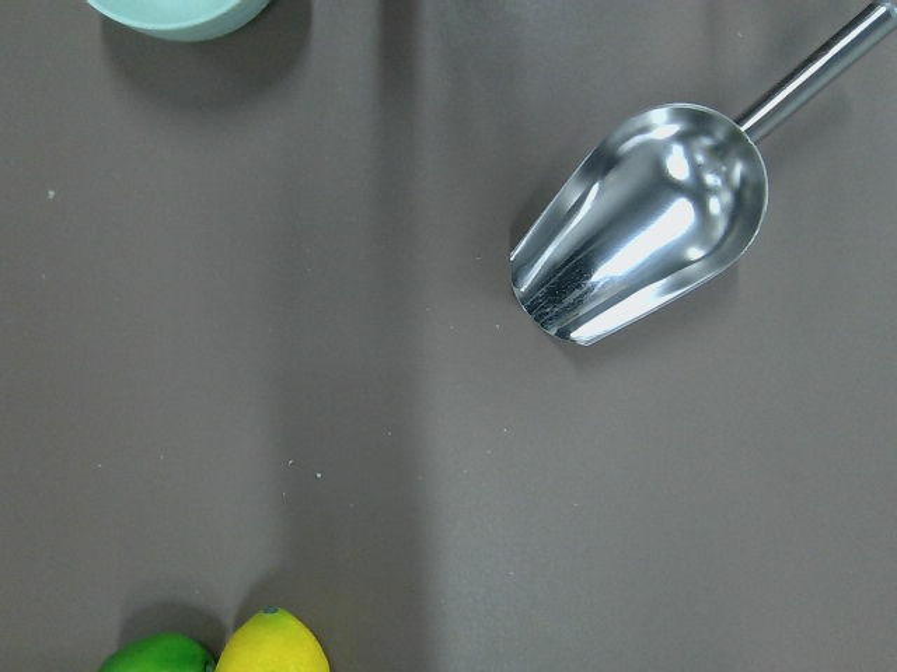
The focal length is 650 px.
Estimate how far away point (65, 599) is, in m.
0.412
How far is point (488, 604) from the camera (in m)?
0.396
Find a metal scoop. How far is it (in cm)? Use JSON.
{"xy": [645, 226], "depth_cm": 36.8}
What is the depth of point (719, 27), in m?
0.387
